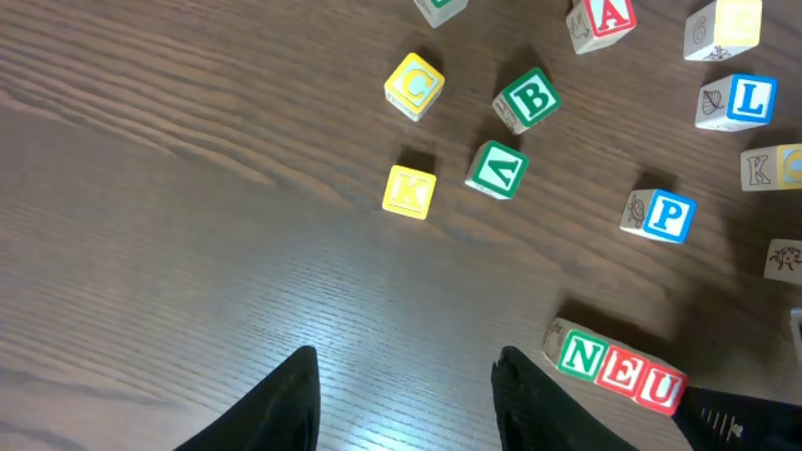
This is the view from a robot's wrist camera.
To drag a selection box from the center of the block at 414,87 to the center of the yellow-topped cube at 410,183 in top-origin pixel coordinates, would the y displacement be negative or positive?
=> Positive.
To slide the wooden cube at 528,100 toward the centre of the photo, which side of it should you push on, left or right?
=> Right.
With y measured downward from the top of the image, whose center has the lower y number, the yellow-topped cube at 410,183 or the block at 414,87?
=> The block.
